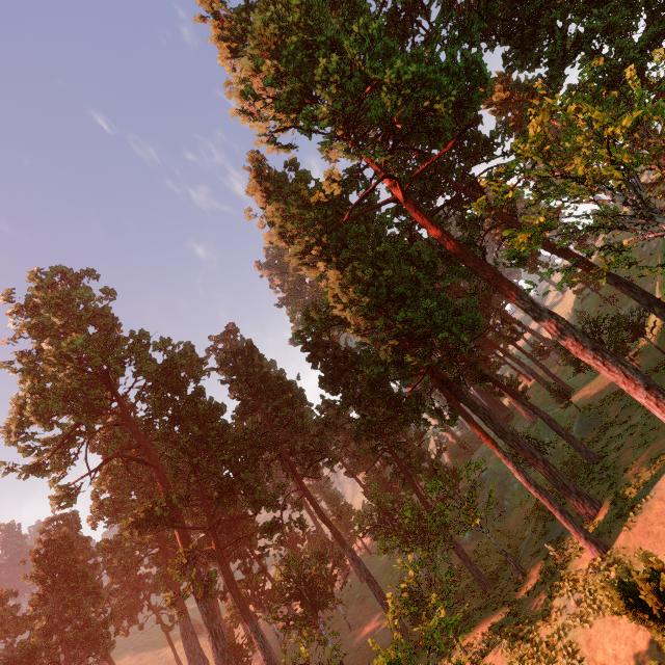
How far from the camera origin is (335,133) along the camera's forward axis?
2086 centimetres

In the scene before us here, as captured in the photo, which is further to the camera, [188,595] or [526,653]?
[188,595]

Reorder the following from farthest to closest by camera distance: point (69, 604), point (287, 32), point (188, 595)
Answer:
1. point (69, 604)
2. point (188, 595)
3. point (287, 32)

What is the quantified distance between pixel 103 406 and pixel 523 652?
38.1 meters

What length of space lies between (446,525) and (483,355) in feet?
101

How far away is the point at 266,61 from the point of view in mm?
19000

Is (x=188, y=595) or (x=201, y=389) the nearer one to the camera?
(x=188, y=595)

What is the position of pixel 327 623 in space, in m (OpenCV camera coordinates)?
(-0.53, 33.06, 37.72)

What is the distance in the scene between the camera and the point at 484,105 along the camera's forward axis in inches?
1812

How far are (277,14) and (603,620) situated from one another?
3335 cm

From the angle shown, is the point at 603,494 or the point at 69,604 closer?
the point at 603,494

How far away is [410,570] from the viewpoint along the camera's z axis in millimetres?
18672

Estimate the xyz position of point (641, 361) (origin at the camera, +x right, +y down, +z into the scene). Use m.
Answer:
(30.01, 2.77, 32.28)

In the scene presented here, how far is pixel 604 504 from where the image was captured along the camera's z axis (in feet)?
59.4

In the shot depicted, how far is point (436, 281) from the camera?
22312 millimetres

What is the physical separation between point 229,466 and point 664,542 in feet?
84.3

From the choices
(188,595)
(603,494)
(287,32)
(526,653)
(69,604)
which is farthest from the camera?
(69,604)

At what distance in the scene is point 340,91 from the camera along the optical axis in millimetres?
20062

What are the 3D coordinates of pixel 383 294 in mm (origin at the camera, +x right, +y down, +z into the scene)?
(3067, -2262, 19828)

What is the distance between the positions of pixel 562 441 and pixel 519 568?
14920 mm

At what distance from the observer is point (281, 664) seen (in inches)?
1390

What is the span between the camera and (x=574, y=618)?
1398 centimetres

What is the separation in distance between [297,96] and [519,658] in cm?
3229
